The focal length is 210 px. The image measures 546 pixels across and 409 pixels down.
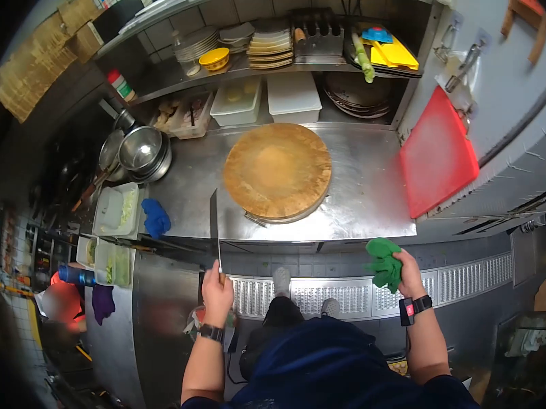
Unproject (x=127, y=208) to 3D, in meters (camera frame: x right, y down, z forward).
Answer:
(-0.736, 0.022, 0.876)

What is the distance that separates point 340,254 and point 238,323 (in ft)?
2.758

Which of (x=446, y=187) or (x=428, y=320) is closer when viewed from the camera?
(x=428, y=320)

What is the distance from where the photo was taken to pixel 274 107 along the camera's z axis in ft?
2.499

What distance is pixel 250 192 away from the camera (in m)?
0.679

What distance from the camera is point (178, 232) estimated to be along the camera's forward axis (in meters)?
0.798

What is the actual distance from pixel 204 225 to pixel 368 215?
615mm

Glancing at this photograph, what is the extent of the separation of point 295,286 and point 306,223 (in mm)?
802

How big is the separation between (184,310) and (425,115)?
1528 mm

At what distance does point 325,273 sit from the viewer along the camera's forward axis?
133.7cm

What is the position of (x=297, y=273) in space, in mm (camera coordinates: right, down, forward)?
(163, 484, 1398)

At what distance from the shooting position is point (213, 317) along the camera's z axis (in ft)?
1.415

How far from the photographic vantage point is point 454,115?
33.8cm

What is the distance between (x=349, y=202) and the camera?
2.370 ft

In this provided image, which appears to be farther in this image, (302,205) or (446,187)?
(302,205)

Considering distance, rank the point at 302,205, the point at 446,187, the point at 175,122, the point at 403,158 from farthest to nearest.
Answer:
the point at 175,122 → the point at 403,158 → the point at 302,205 → the point at 446,187

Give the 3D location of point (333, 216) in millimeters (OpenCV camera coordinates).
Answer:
(212, 42, 719)

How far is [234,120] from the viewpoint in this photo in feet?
2.818

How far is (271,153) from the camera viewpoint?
0.713 m

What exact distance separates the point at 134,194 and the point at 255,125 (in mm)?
666

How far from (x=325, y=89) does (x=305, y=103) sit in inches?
4.32

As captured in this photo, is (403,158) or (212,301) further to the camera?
(403,158)

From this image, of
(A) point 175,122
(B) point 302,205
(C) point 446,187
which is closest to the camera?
(C) point 446,187
